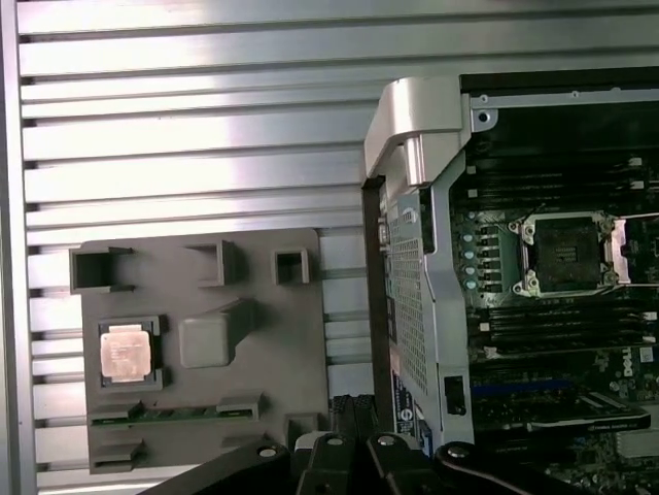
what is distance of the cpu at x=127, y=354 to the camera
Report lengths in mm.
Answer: 353 millimeters
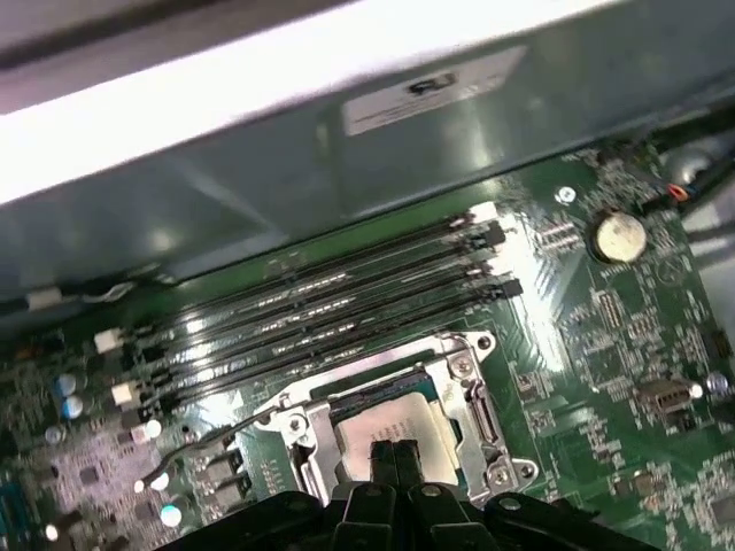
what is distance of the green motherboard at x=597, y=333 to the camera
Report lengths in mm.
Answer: 189 millimeters
